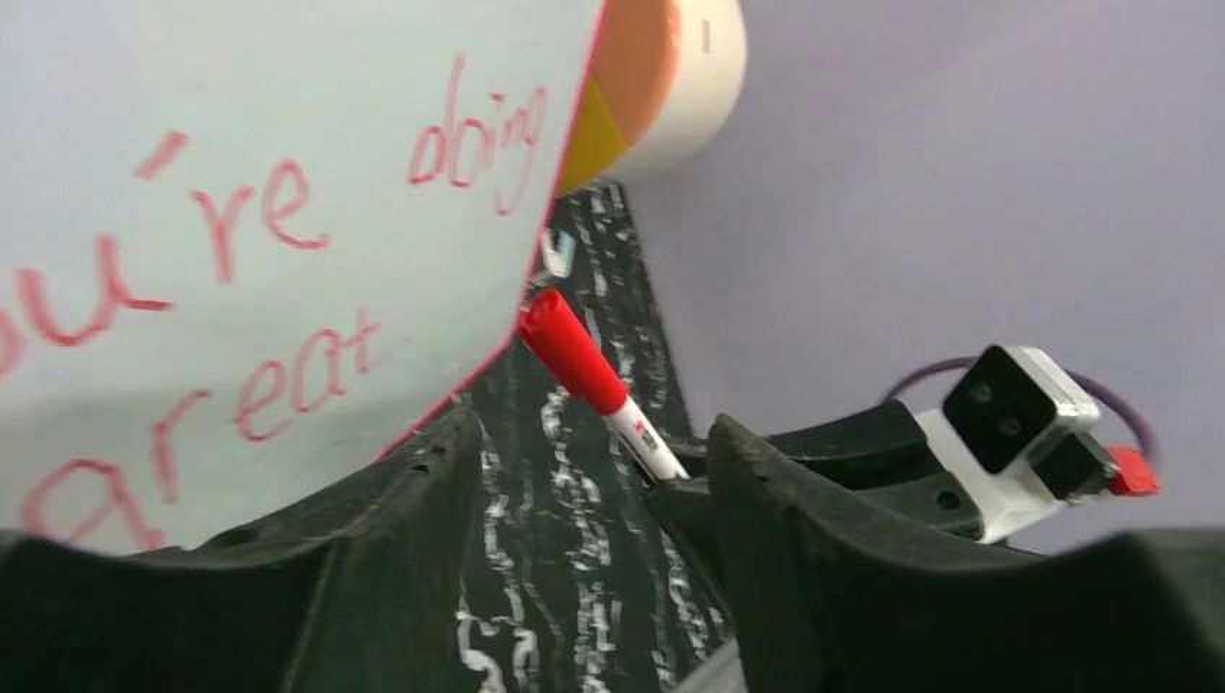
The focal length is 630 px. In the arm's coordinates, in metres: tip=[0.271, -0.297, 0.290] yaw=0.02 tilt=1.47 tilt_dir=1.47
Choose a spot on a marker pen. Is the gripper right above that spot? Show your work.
Marker pen: pixel (555, 335)
Going straight down, the gripper lands at: (156, 573)
Offset right in the picture: about -0.014 m (measured in the arm's xy plane; from this camera angle, the point appears right of the landing spot)
Offset up in the picture: about 0.019 m
Picture right, in the arm's axes = (cos(yaw), sin(yaw)) = (cos(0.02), sin(0.02)) = (1.000, 0.020)
Picture up, in the arm's axes = (-sin(yaw), cos(yaw)) = (-0.020, 1.000)
Move = offset right * picture right + offset up * picture up = -0.014 * (1.000, 0.020) + 0.019 * (-0.020, 1.000) = (-0.014, 0.019) m
Goal = tip + move = (0.271, -0.297) + (-0.014, 0.019) = (0.257, -0.278) m
Distance to move = sqrt((-0.014)^2 + 0.019^2) = 0.024 m
Lined up (within 0.02 m)? 0.024 >= 0.02, so no
